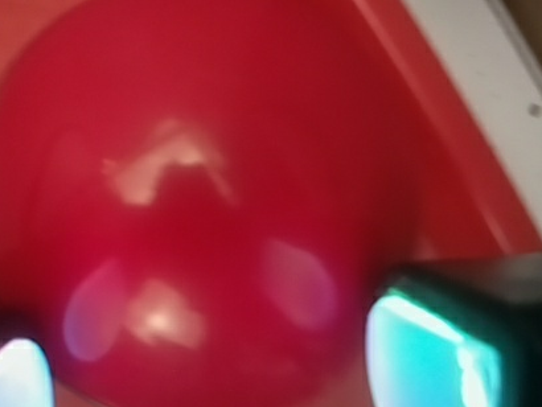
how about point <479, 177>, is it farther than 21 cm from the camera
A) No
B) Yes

A) No

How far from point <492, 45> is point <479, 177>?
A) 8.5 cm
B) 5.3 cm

B) 5.3 cm

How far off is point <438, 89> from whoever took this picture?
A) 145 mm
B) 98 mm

B) 98 mm

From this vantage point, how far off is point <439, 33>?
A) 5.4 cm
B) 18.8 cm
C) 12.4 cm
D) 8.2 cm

C) 12.4 cm

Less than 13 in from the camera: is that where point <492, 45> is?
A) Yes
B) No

A) Yes

